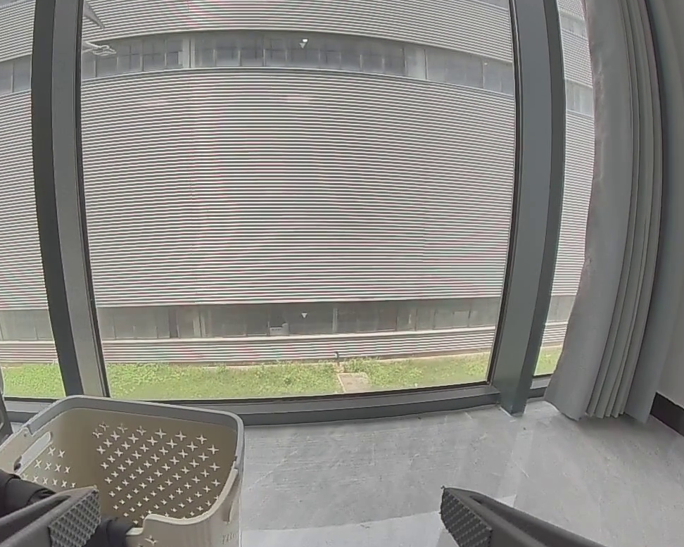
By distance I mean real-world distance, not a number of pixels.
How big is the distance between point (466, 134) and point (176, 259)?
1022mm

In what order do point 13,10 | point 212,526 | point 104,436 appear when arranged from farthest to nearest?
point 13,10, point 104,436, point 212,526

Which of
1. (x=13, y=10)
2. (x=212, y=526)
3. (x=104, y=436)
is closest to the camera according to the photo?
(x=212, y=526)

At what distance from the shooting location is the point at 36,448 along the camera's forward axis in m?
0.448

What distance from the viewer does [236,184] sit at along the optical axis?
1.033m

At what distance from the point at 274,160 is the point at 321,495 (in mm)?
940

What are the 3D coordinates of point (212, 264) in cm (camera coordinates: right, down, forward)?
(-38.8, -3.1, 105.8)

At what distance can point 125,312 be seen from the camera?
1.008 m

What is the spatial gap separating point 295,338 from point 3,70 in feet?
4.240

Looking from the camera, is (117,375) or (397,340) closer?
(117,375)

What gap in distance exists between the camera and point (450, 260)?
127.7 cm

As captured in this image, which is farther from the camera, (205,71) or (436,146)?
(436,146)

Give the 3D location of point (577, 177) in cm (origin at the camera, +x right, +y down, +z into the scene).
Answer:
(87.4, -35.9, 126.5)

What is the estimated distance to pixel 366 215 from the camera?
1162 mm

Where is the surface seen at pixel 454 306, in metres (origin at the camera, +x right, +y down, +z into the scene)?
(0.405, 0.114, 1.319)

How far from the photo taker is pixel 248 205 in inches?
41.49

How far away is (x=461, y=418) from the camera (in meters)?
1.259

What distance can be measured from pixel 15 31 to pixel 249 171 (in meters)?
0.896

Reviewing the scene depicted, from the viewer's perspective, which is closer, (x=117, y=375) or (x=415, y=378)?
(x=117, y=375)

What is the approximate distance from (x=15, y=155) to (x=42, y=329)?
570mm

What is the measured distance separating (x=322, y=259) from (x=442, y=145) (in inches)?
21.35

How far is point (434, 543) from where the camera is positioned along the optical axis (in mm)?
708

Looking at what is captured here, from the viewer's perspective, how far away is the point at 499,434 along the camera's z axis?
1160 mm
